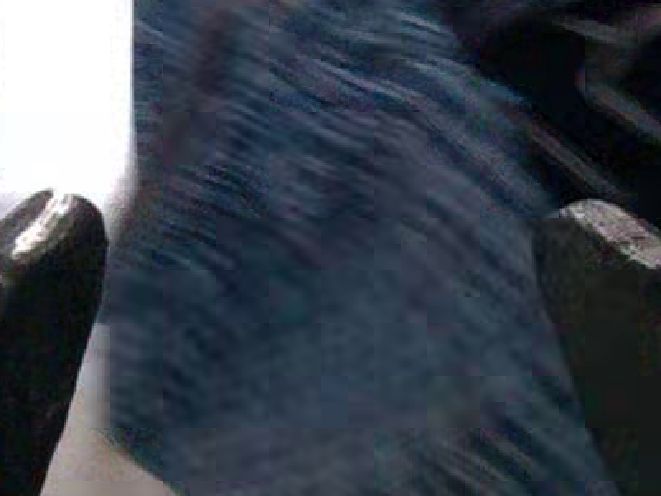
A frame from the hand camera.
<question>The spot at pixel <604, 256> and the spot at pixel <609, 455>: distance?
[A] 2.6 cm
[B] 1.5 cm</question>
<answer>A</answer>
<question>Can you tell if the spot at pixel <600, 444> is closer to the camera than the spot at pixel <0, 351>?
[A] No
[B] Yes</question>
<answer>A</answer>
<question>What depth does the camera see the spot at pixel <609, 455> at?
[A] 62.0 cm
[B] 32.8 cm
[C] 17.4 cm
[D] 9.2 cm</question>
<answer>D</answer>
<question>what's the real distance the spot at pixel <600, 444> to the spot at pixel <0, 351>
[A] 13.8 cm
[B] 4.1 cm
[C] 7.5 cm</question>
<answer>C</answer>
